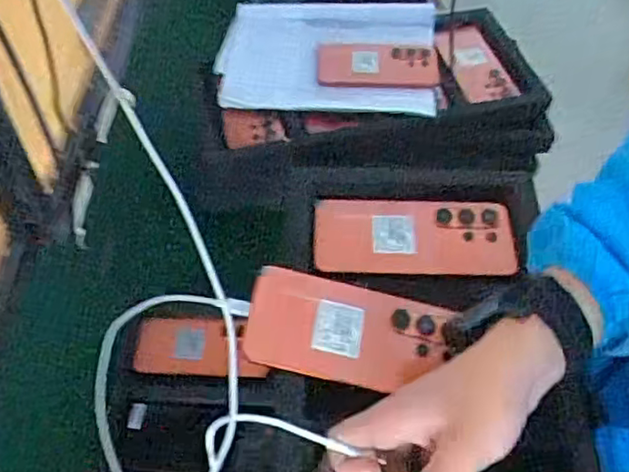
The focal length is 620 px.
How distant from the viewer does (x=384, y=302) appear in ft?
1.57

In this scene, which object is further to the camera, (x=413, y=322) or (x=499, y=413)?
(x=413, y=322)

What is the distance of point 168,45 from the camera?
97.8 cm

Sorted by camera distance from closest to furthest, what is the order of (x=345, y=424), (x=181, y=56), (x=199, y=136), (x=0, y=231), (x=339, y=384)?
1. (x=0, y=231)
2. (x=345, y=424)
3. (x=339, y=384)
4. (x=199, y=136)
5. (x=181, y=56)

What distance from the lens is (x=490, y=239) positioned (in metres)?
0.53

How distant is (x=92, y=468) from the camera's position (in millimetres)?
492

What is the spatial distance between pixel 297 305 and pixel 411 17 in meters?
0.55

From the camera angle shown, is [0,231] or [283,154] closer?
[0,231]

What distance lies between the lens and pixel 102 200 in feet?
1.49

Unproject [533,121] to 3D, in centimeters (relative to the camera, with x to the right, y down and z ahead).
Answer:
(28.6, -14.9, 81.9)

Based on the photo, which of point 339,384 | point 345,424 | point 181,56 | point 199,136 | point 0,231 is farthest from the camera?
point 181,56

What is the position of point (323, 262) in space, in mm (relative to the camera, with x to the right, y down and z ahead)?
(8, 23, 523)

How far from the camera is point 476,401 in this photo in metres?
0.35

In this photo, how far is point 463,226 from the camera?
21.08 inches

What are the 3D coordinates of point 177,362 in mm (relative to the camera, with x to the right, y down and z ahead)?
(-172, 158, 770)

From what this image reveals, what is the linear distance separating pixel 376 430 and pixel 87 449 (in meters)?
0.26

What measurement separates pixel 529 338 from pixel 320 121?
19.89 inches

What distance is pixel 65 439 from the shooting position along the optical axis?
486mm

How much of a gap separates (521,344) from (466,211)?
209mm

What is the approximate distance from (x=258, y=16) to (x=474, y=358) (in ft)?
2.19

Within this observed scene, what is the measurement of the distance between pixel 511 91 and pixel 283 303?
515 millimetres

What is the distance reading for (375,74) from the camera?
827 millimetres
